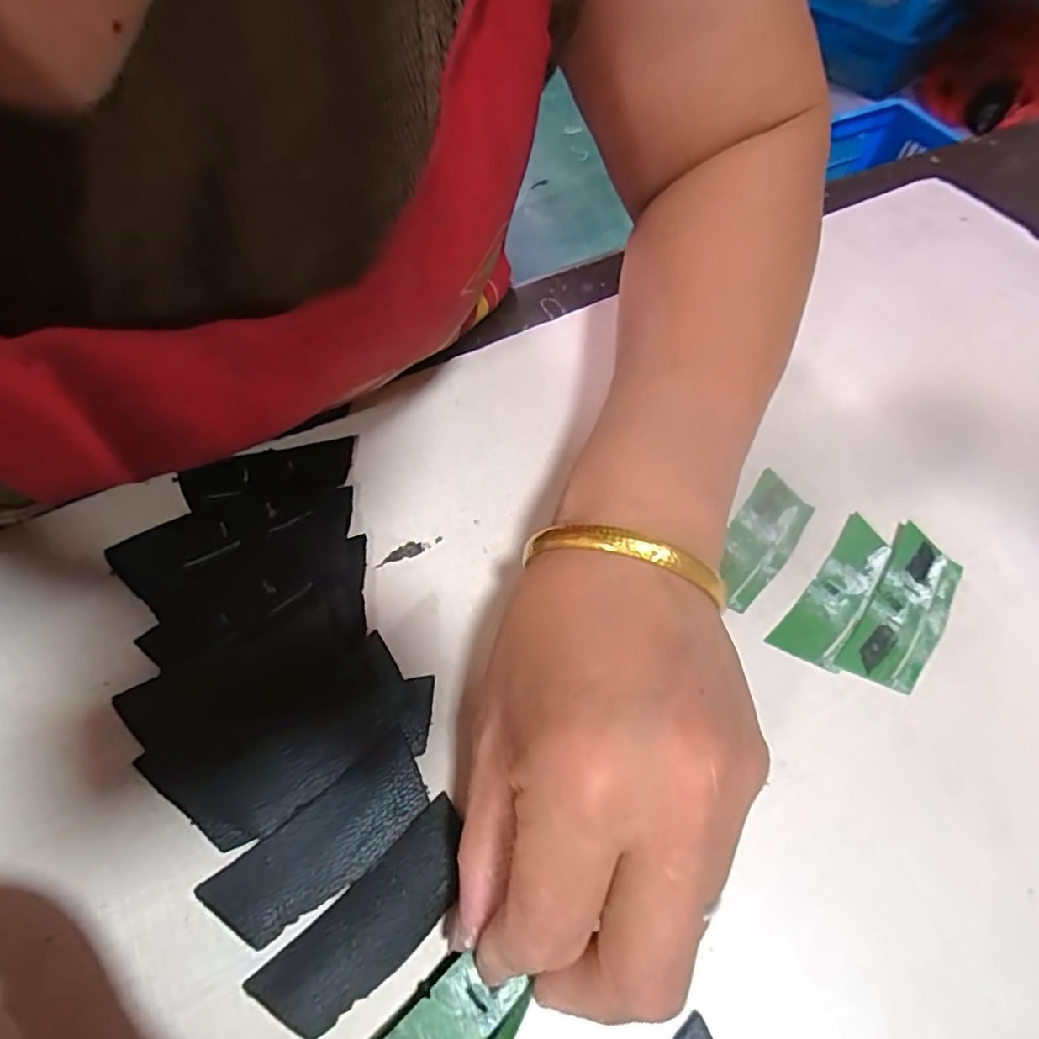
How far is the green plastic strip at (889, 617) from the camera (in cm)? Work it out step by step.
Edges: (913, 523), (841, 670)
True span ≈ 6.4 cm
Apparent span = √((913 - 841)² + (670 - 523)²) = 164 px
Focal length ≈ 630 px
Depth = focal length × true span / apparent span = 630 × 6.4 / 164 = 24.6 cm
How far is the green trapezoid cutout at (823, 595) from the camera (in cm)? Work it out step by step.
Edges: (880, 536), (797, 657)
True span ≈ 5.9 cm
Apparent span = √((880 - 797)² + (657 - 536)²) = 147 px
Depth = focal length × true span / apparent span = 630 × 5.9 / 147 = 25.3 cm
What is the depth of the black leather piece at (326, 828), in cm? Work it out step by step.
Edges: (223, 923), (419, 770)
True span ≈ 7.7 cm
Apparent span = √((419 - 223)² + (923 - 770)²) = 249 px
Depth = focal length × true span / apparent span = 630 × 7.7 / 249 = 19.5 cm
